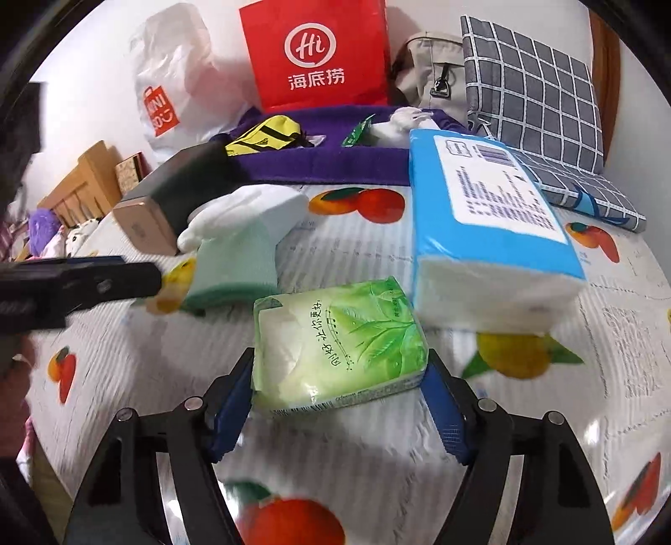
Query: How far from pixel (358, 247) is the green tissue pack at pixel (340, 344)?
Result: It comes to 3.7 inches.
Query: How far from the purple cloth tray at pixel (319, 163) is the blue tissue pack at pixel (487, 226)?
Result: It comes to 7.1 inches.
Query: How far from pixel (426, 483) is pixel (342, 258)?
Result: It comes to 5.7 inches.
Query: How far from pixel (437, 444) is pixel (248, 354)?
Result: It comes to 3.7 inches.
